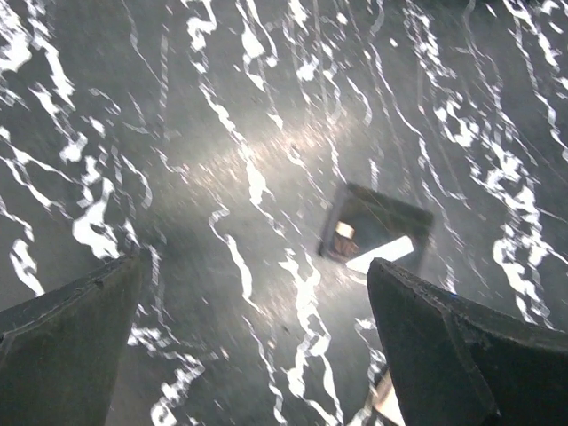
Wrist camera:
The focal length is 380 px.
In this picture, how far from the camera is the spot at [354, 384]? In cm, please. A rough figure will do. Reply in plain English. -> The spot at [354, 384] sits 32 cm from the camera.
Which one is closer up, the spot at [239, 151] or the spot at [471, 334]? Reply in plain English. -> From the camera's viewpoint, the closer of the spot at [239, 151] and the spot at [471, 334] is the spot at [471, 334].
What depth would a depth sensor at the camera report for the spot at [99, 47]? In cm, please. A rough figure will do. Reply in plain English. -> From the viewpoint of this photo, the spot at [99, 47] is 27 cm away.
